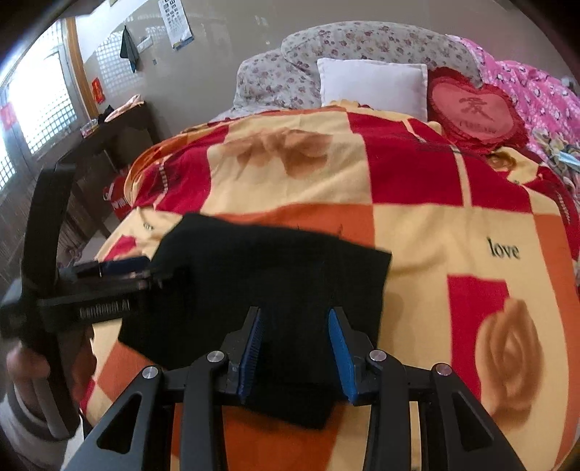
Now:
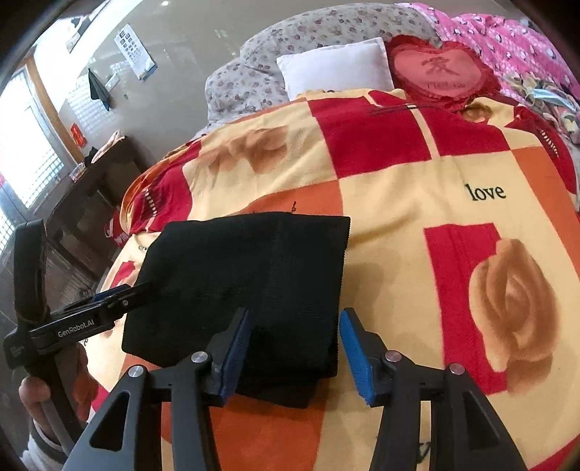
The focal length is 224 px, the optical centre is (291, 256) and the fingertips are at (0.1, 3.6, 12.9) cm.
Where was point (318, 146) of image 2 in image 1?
[360, 166]
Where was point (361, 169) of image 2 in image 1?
[397, 200]
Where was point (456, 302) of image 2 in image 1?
[464, 349]
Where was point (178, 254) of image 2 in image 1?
[201, 252]
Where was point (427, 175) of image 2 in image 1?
[456, 221]
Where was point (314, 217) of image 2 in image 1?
[359, 247]
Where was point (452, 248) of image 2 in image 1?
[468, 298]
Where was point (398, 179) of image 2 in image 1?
[430, 219]
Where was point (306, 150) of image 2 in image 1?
[347, 166]
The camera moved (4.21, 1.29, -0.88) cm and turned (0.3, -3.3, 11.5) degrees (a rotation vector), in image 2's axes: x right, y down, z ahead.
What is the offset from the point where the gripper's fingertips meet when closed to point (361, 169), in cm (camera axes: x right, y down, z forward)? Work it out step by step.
Match in image 1: (397, 200)
Lens distortion: too large to triangulate
Depth by eye ≈ 25.1 cm
Right of the camera ≈ 8.6 cm
Down from the camera ≈ -10.7 cm
From the fingertips = (right, down, depth) − fingertips = (8.6, -10.7, 25.1) − (0.1, 3.6, 12.9) = (8.5, -14.3, 12.2) cm
Between the fingers? no
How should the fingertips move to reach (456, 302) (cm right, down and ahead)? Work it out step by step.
Match in image 1: (464, 349)
Lens distortion: too large to triangulate
Depth by eye ≈ 13.7 cm
Right of the camera ≈ 12.8 cm
Down from the camera ≈ 3.6 cm
From the fingertips = (right, down, depth) − fingertips = (12.8, 3.6, 13.7) − (0.1, 3.6, 12.9) = (12.7, 0.0, 0.8) cm
Between the fingers? no
